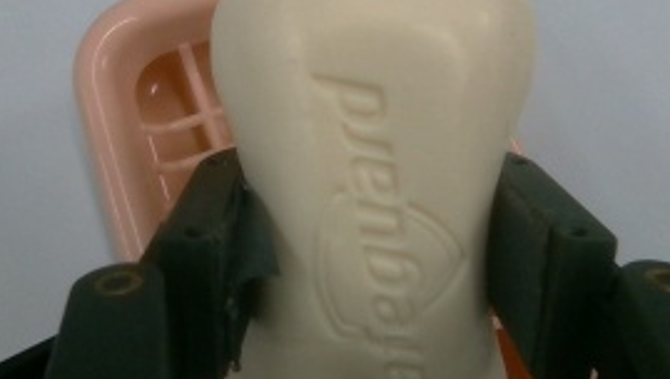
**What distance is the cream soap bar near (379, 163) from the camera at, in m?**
0.078 metres

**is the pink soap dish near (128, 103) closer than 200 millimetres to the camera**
Yes

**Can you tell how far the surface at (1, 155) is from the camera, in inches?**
5.3 inches

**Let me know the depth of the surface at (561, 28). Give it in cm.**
16.8 centimetres

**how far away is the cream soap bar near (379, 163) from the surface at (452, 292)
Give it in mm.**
22 millimetres

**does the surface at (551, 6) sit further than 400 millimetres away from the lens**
No

